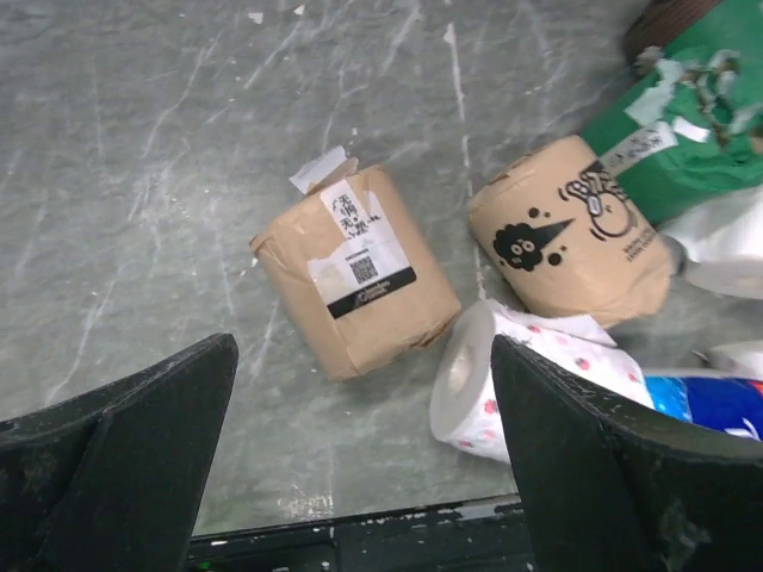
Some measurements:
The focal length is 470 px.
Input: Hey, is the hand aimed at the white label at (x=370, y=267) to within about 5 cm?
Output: nope
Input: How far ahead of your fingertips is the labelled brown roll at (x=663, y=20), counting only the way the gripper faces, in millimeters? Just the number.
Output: 350
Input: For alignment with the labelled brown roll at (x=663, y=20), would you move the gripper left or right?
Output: right
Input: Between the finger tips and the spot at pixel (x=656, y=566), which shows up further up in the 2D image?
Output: the finger tips
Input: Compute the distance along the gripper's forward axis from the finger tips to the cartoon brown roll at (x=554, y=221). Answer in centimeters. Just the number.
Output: 16.5
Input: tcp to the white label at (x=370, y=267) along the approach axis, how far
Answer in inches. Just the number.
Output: 4.7
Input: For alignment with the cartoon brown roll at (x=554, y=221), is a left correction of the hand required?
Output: nope
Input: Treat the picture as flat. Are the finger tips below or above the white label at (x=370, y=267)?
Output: below
